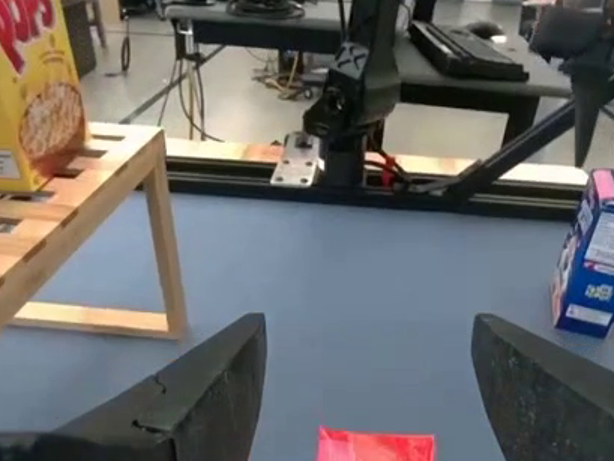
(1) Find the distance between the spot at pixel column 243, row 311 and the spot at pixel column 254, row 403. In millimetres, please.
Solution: 332 millimetres
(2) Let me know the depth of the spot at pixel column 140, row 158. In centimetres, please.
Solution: 28.9 centimetres
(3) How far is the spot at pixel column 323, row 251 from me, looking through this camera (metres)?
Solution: 0.505 metres
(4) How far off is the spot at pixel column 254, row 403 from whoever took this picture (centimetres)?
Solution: 9.3 centimetres
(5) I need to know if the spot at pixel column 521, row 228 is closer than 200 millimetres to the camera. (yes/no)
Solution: no
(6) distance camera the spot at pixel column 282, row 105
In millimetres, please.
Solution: 3436 millimetres
